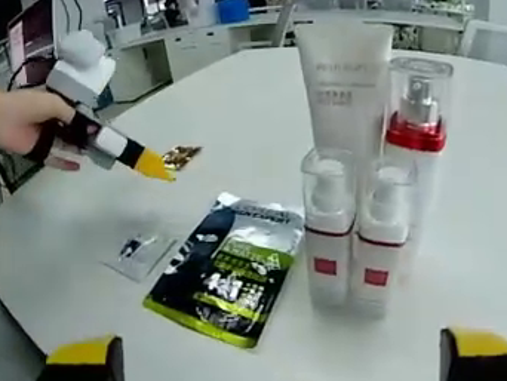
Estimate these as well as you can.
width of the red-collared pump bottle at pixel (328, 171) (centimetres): 2.6
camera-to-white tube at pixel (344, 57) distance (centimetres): 17.2
